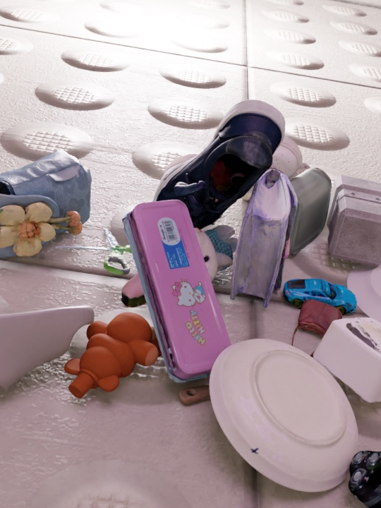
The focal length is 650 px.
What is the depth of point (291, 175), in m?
1.115
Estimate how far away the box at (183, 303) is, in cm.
75.5
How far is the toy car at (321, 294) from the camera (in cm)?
90.4
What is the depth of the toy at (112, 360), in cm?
73.0
